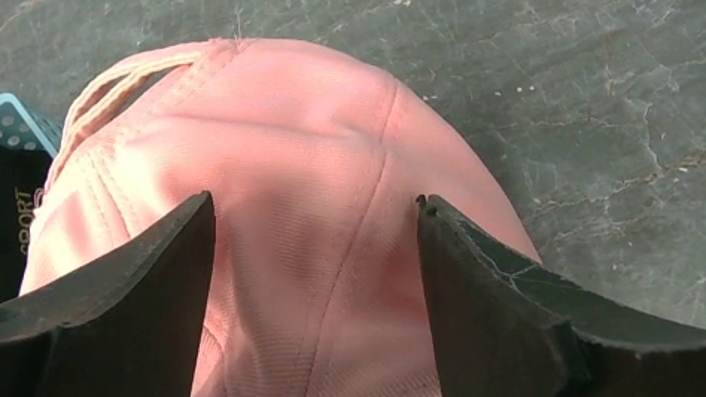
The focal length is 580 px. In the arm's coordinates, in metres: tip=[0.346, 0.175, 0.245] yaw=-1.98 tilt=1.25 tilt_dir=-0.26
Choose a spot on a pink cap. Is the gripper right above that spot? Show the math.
Pink cap: at (313, 150)
Where the gripper would land: (317, 216)
Offset right in the image ≈ -0.002 m
Offset up in the image ≈ 0.020 m
Image right, in the arm's axes = (cos(yaw), sin(yaw)) = (cos(-1.98), sin(-1.98)) = (-0.398, -0.917)
Image up, in the arm's axes = (-sin(yaw), cos(yaw)) = (0.917, -0.398)
Move = offset right * image right + offset up * image up = -0.002 * (-0.398, -0.917) + 0.020 * (0.917, -0.398) = (0.019, -0.006) m
Goal = tip + move = (0.346, 0.175) + (0.019, -0.006) = (0.365, 0.169) m
Distance to move = sqrt(0.019^2 + (-0.006)^2) = 0.01992 m
Lined up (within 0.02 m)? 0.01992 < 0.02, so yes
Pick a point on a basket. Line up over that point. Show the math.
Basket: at (5, 124)
Where the gripper would land: (317, 216)
Offset right in the image ≈ -0.331 m
Offset up in the image ≈ 0.130 m
Image right, in the arm's axes = (cos(yaw), sin(yaw)) = (cos(-1.98), sin(-1.98)) = (-0.398, -0.917)
Image up, in the arm's axes = (-sin(yaw), cos(yaw)) = (0.917, -0.398)
Move = offset right * image right + offset up * image up = -0.331 * (-0.398, -0.917) + 0.130 * (0.917, -0.398) = (0.251, 0.252) m
Goal = tip + move = (0.346, 0.175) + (0.251, 0.252) = (0.597, 0.427) m
Distance to move = sqrt(0.251^2 + 0.252^2) = 0.356 m
Lined up already (within 0.02 m)? 0.356 >= 0.02, so no
